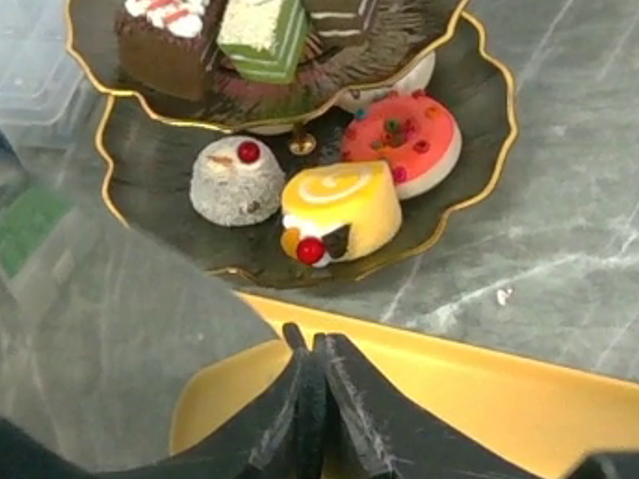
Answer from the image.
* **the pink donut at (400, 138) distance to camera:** 45.7cm
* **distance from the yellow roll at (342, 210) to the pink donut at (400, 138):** 6.7cm
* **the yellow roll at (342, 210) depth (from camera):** 41.7cm
